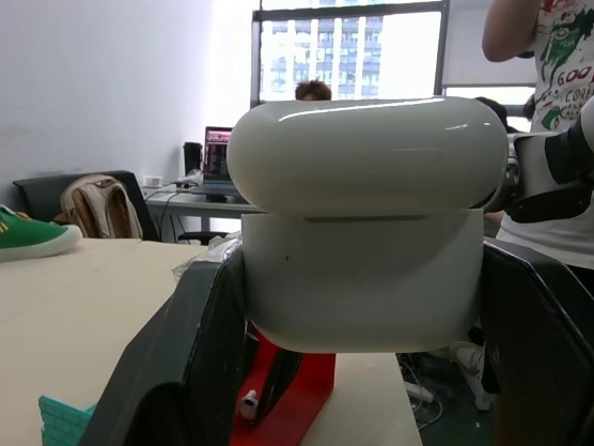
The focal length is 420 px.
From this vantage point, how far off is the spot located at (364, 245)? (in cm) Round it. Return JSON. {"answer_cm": 9}
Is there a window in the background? Yes, there is a window at the back of the room.
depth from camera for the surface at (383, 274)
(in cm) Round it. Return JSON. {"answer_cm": 9}
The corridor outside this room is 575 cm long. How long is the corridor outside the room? 575 cm
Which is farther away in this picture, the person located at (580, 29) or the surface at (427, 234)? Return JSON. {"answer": "person located at (580, 29)"}
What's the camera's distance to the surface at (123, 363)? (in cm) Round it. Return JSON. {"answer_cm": 6}
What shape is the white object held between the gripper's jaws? It is a wide, rounded block with smoothly curved edges.
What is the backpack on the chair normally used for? Carrying belongings
